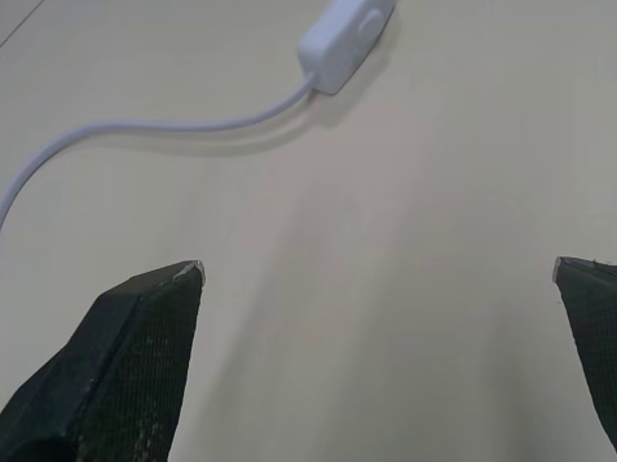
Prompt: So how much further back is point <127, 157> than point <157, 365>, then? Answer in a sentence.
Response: Point <127, 157> is 0.138 metres farther back.

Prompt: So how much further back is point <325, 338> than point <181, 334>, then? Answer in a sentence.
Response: Point <325, 338> is 0.069 metres farther back.

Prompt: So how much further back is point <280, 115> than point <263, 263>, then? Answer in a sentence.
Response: Point <280, 115> is 0.030 metres farther back.

